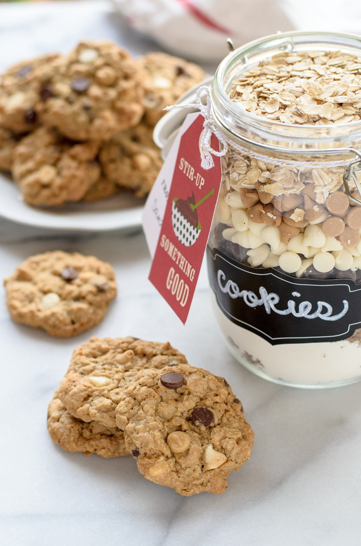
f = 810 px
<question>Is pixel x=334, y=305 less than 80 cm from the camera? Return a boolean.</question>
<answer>true</answer>
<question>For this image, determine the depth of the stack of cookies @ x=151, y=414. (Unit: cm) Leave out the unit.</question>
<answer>35</answer>
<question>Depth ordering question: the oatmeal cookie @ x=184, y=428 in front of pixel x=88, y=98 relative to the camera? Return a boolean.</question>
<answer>true</answer>
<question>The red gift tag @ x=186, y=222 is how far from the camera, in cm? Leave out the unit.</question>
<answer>37</answer>
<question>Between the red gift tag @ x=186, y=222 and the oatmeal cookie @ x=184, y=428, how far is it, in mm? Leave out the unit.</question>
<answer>94</answer>
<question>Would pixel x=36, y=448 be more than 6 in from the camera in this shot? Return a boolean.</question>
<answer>true</answer>
